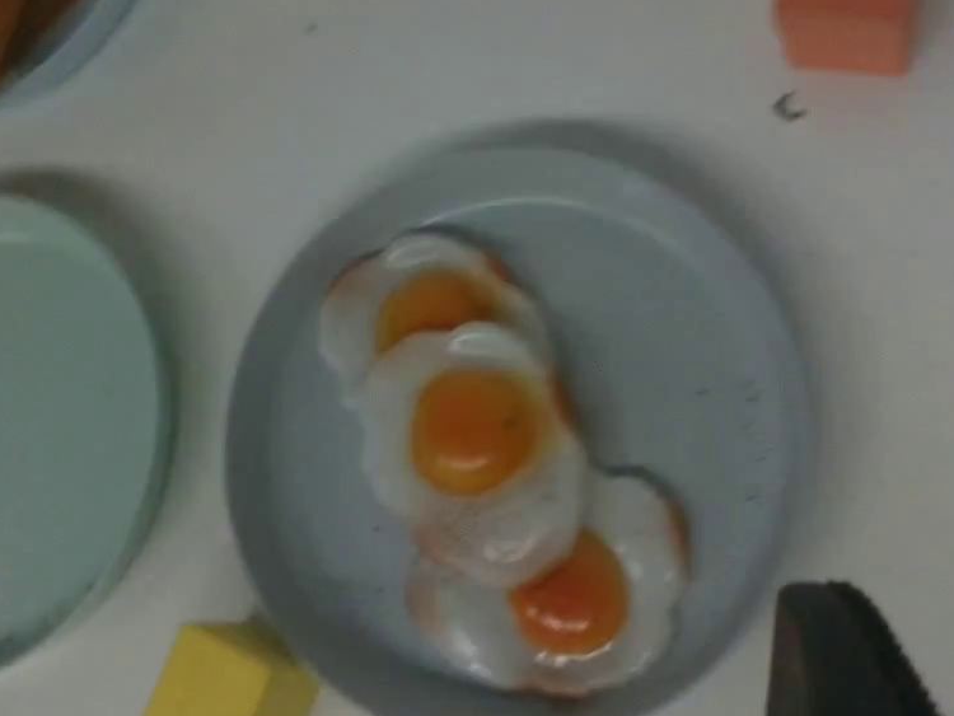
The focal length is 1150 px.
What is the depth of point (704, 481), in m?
0.34
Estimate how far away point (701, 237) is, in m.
0.34
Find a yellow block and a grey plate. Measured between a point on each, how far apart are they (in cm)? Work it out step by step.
Yellow block: at (237, 691), depth ≈ 34.3 cm
Grey plate: at (678, 356), depth ≈ 34.7 cm
Gap in the image plane ≈ 16.5 cm
Depth gap = 34.7 - 34.3 = 0.4 cm
Total distance = √(gap in the image plane² + depth gap²) = √(16.5² + 0.4²) = 16.5 cm
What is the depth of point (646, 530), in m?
0.34
